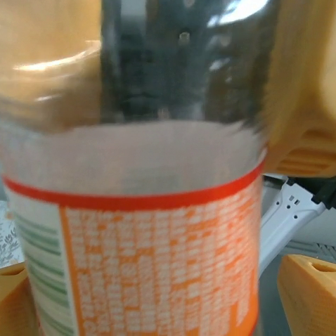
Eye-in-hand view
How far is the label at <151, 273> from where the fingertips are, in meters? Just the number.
0.049
